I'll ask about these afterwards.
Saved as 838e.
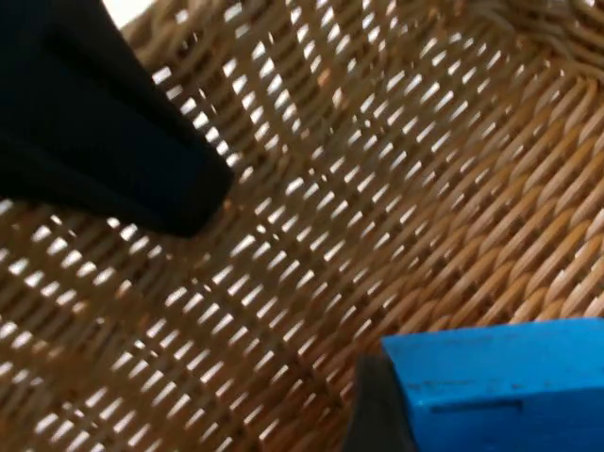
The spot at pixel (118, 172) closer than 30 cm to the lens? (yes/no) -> Yes
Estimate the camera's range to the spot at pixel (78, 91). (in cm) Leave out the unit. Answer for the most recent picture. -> 11.1
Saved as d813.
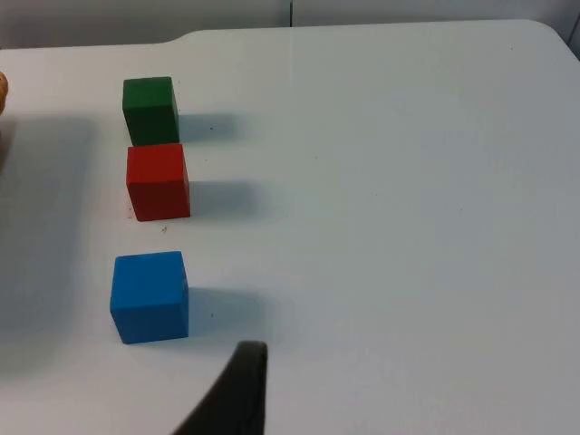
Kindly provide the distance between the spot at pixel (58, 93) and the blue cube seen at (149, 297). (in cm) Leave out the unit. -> 36.3
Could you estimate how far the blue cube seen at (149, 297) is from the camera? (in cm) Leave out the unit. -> 40.1
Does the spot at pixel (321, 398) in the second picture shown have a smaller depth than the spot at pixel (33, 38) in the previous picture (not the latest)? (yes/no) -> No
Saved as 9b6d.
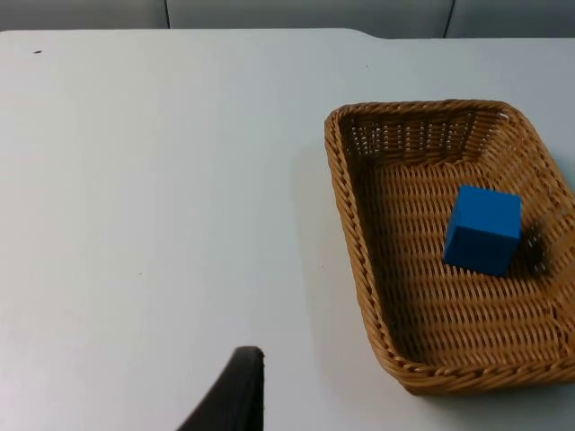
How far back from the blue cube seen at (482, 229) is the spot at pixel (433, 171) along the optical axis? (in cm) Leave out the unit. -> 12.5
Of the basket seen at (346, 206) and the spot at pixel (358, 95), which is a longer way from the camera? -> spot at pixel (358, 95)
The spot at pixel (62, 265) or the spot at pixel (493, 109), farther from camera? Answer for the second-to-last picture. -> spot at pixel (493, 109)
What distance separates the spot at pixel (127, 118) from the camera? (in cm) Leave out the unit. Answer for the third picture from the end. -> 11.7
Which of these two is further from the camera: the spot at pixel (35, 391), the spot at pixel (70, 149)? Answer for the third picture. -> spot at pixel (70, 149)
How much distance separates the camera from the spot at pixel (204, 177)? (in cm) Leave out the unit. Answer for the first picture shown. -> 14.0
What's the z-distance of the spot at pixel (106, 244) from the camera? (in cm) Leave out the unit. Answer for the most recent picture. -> 49.8
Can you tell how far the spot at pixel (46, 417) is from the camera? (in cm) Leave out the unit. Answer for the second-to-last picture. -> 39.4
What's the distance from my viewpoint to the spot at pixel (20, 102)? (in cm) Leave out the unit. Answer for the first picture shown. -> 10.5
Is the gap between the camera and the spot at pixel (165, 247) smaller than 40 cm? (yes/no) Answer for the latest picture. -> No
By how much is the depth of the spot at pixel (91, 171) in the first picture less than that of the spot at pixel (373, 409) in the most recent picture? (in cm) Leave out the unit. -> 29.4
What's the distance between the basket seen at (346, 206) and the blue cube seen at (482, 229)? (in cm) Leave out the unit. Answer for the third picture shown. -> 10.9
